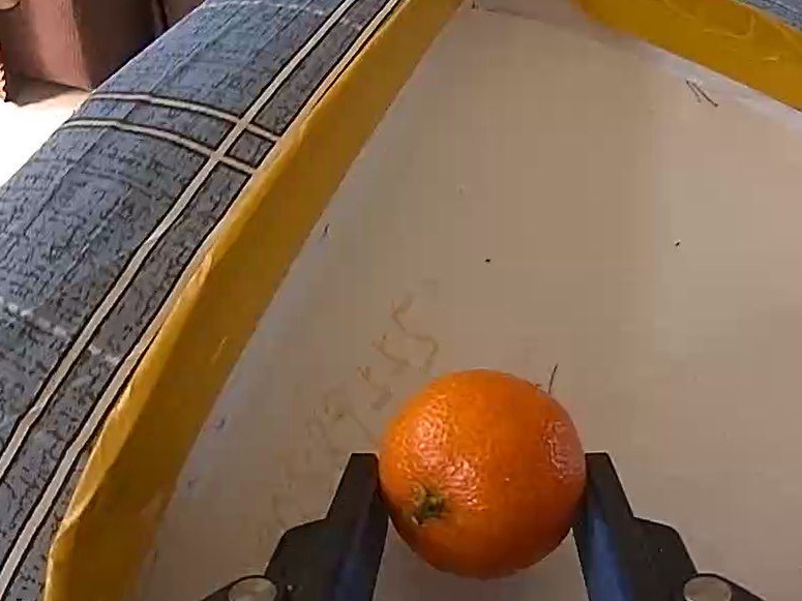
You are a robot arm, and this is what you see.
What's the distance to the tangerine at (481, 456) from the camera position?
Answer:
9.9 cm
need width of the tangerine at (481, 456)
Answer:
3.5 cm
